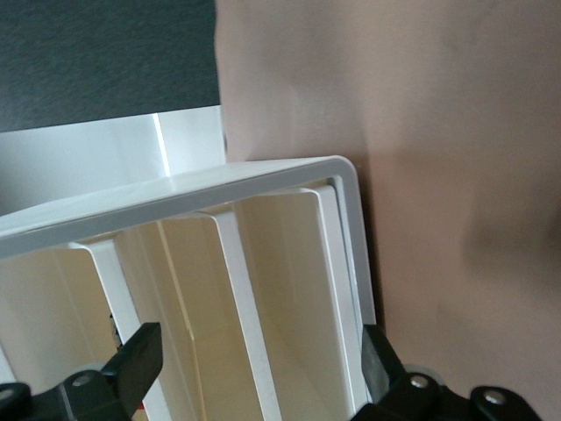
depth reading for pixel (257, 316):
0.213 m
camera proximity pixel (238, 33) vs pixel (536, 61):
pixel (536, 61)
camera depth of pixel (100, 238):
0.178 m
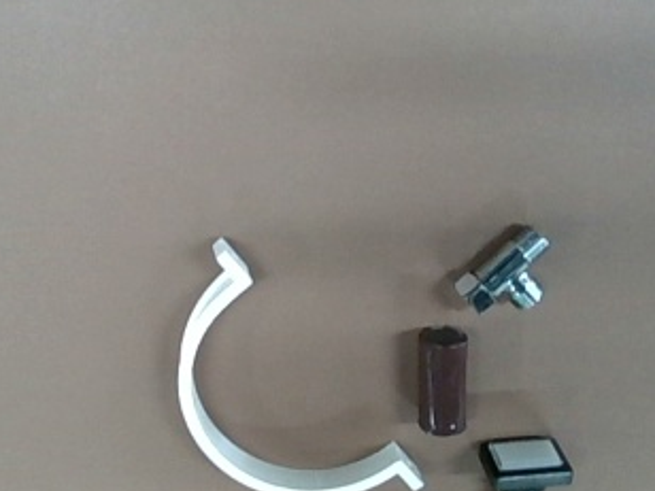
depth reading for pixel (553, 341):
0.525 m
camera depth of pixel (390, 86):
0.466 m
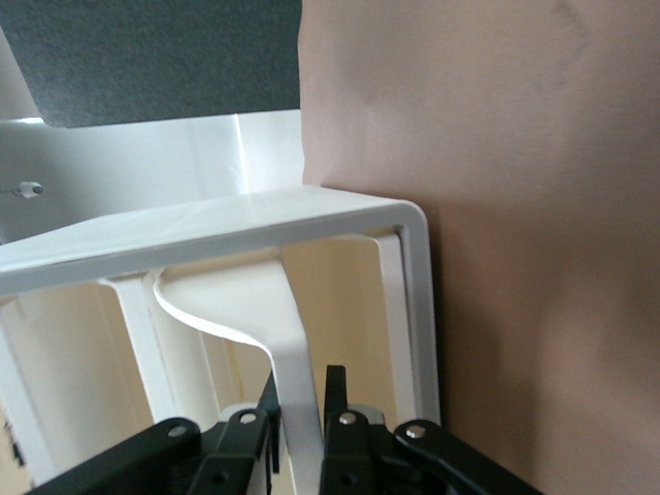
depth reading for pixel (382, 218):
0.208 m
camera depth of pixel (191, 453):
0.108 m
